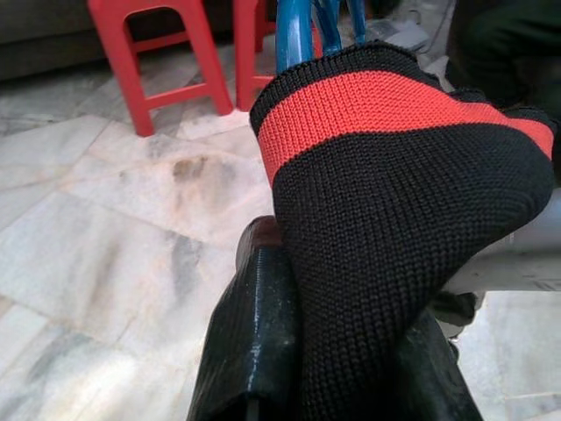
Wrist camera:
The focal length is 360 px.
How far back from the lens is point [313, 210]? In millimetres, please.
~61 millimetres
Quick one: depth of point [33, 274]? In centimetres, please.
~94.9 centimetres
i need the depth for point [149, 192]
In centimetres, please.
~106.7 centimetres
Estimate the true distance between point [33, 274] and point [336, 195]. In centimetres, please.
~113.3 centimetres
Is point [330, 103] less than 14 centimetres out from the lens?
Yes
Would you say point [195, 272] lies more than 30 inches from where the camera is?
Yes
